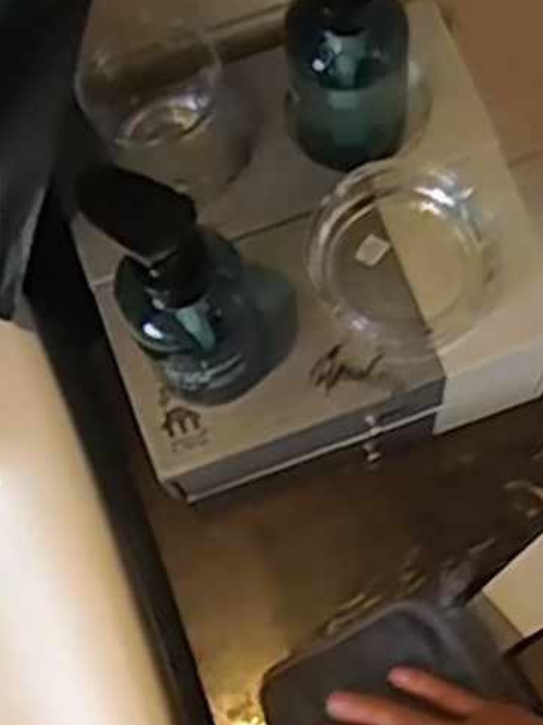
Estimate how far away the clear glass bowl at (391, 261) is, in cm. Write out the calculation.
Opposite edges: (405, 161), (406, 362)
Actual span ≈ 11.4 cm
Span in pixels = sqrt((406 - 405)^2 + (362 - 161)^2) = 201 px
Focal length ≈ 1070 px
Distance = focal length * actual span / span in pixels = 1070 * 11.4 / 201 = 60.7 cm
